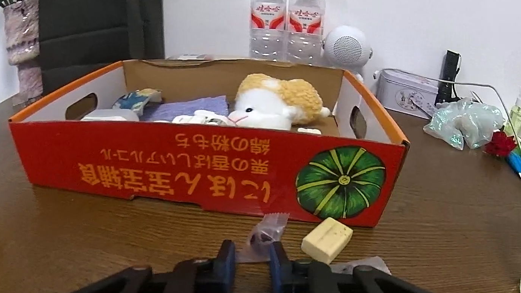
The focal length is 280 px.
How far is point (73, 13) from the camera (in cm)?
35.8
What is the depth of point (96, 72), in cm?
29.9
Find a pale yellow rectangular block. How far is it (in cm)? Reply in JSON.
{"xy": [326, 234], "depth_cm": 17.3}
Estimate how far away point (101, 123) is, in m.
0.17
